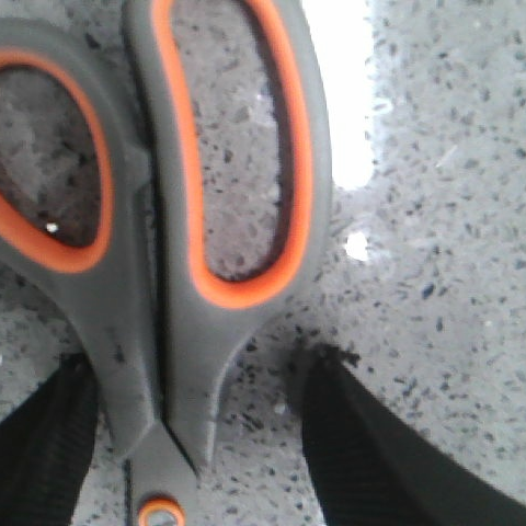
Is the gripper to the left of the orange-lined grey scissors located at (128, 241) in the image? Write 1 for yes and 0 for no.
0
